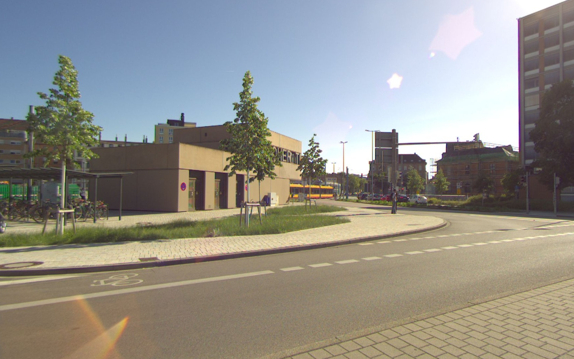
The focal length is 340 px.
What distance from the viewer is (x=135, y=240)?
9.99m

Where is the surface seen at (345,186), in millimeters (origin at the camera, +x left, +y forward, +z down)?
(-12934, 76025, 1577)

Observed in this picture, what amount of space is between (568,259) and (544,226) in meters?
8.52

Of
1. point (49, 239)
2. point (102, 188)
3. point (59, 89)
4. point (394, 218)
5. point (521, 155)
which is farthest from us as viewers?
point (521, 155)

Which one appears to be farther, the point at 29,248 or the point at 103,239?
the point at 103,239

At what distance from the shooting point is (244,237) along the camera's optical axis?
10.2 m

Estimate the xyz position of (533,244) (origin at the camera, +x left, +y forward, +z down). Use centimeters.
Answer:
(-651, 906, 167)

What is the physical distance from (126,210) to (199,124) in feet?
44.1

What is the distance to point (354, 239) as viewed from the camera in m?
10.4

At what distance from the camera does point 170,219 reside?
1743cm

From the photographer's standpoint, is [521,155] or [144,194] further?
[521,155]

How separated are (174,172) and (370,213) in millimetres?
13279

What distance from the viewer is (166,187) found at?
2344cm

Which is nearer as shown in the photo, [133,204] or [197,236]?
[197,236]

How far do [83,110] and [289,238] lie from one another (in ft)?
25.7

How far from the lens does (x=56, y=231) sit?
1078cm

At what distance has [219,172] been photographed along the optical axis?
92.3ft

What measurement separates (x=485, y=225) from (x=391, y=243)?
7.30 m

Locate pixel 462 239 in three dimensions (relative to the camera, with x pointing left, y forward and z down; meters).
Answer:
(-5.15, 10.07, 1.68)

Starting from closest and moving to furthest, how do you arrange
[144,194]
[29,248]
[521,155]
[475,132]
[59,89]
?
1. [29,248]
2. [59,89]
3. [144,194]
4. [475,132]
5. [521,155]

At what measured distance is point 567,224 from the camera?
1479cm

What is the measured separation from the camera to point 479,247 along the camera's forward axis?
854 cm

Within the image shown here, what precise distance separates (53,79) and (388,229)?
12233mm
